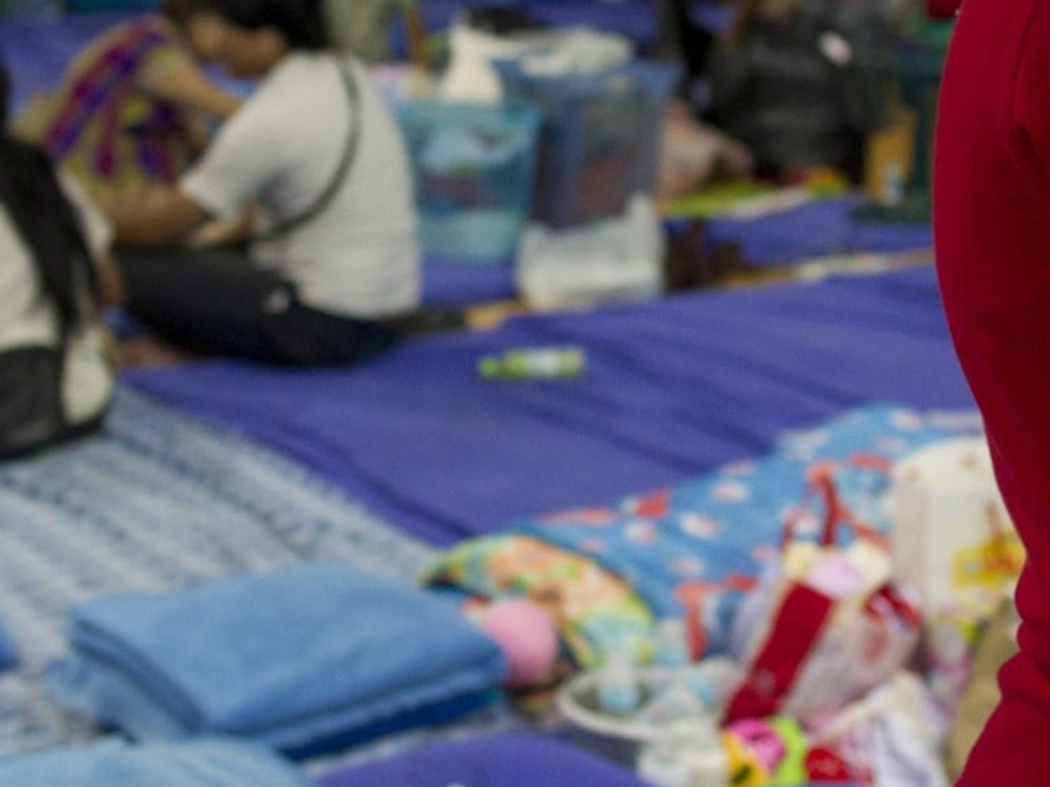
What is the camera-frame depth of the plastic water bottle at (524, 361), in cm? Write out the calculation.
Edge pixels: (476, 366), (585, 362)
True size parallel to the image plane ≈ 24.9 cm
Size in the image = √((585 - 476)² + (366 - 362)²) = 109 px
Focal length ≈ 2160 px
Depth = focal length · true size / size in the image = 2160 · 24.9 / 109 = 493.4 cm
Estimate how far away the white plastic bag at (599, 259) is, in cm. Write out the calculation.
Edge pixels: (517, 252), (665, 252)
True size parallel to the image plane ≈ 39.2 cm
Size in the image = 665 - 517 = 148 px
Depth = focal length · true size / size in the image = 2160 · 39.2 / 148 = 572.1 cm
